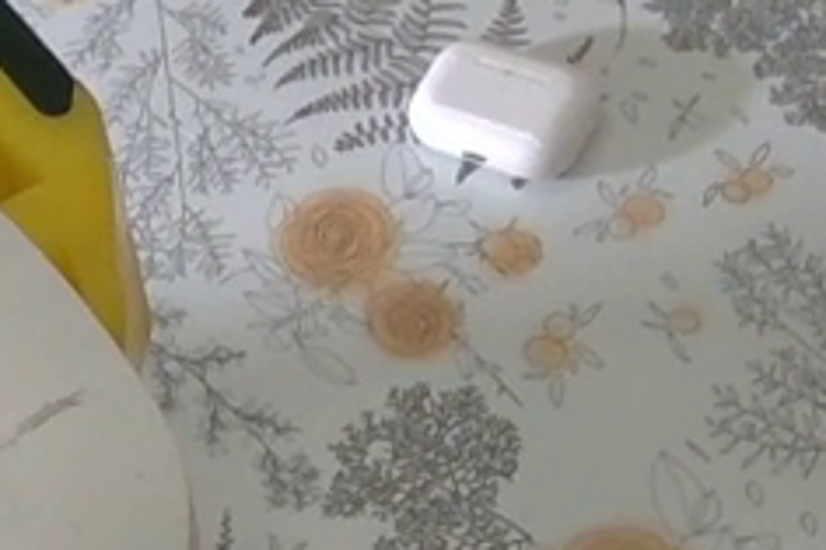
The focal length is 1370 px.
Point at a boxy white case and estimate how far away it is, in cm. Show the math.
Position in the image: (491, 106)
Edge pixels: (421, 82), (587, 138)
Size in the image = sqrt((587 - 421)^2 + (138 - 82)^2) = 175 px
True size ≈ 5.8 cm
Depth = focal length * true size / size in the image = 1370 * 5.8 / 175 = 45.4 cm
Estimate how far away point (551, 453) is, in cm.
39.4
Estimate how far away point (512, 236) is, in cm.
44.4
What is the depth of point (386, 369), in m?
0.422
